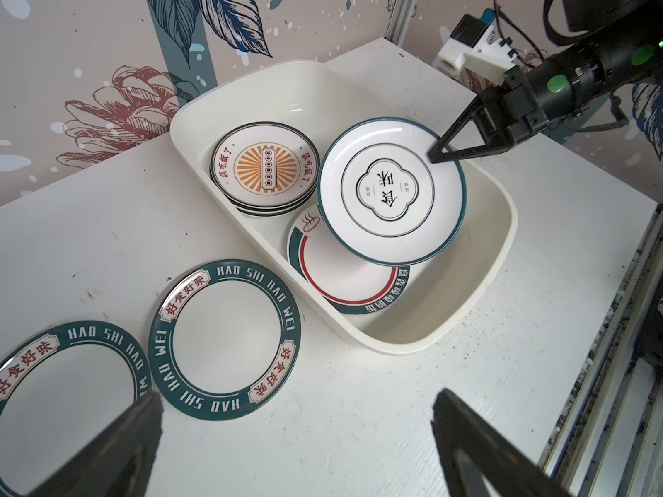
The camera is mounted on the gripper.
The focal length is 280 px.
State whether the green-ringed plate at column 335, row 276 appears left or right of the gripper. right
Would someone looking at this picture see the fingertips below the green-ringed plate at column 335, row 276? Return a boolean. True
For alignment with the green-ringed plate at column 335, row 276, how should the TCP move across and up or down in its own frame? Right by 5.9 centimeters and down by 12.9 centimeters
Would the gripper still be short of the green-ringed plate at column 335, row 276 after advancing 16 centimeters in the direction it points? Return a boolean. True
